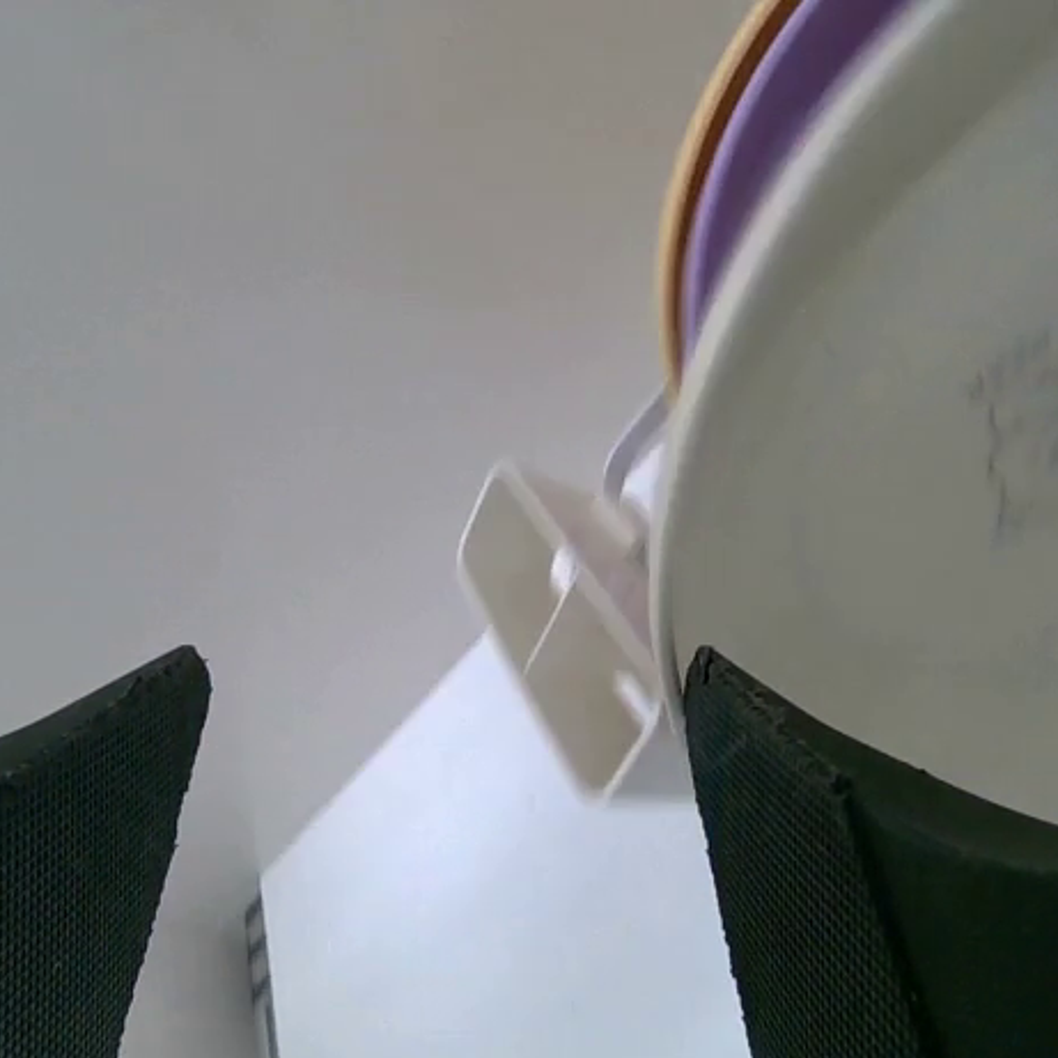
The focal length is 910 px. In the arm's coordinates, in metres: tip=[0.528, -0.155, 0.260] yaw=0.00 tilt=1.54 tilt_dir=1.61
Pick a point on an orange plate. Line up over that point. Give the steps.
Orange plate: pixel (733, 81)
Going straight down, the gripper lands at: (1030, 927)
Offset right in the picture ≈ 0.065 m (measured in the arm's xy plane; from this camera angle, the point appears left of the landing spot)
Offset up in the picture ≈ 0.136 m
Picture right, in the arm's axes = (cos(yaw), sin(yaw)) = (cos(0.00), sin(0.00)) = (1.000, 0.000)
Picture up, in the arm's axes = (-sin(yaw), cos(yaw)) = (0.000, 1.000)
Move = offset right × picture right + offset up × picture up = 0.065 × (1.000, 0.000) + 0.136 × (0.000, 1.000) = (0.065, 0.136) m
Target = tip + move = (0.528, -0.155) + (0.065, 0.136) = (0.593, -0.019) m
Length of the move = √(0.065² + 0.136²) = 0.151 m
Lined up before moving (within 0.02 m)? 0.151 ≥ 0.02, so no
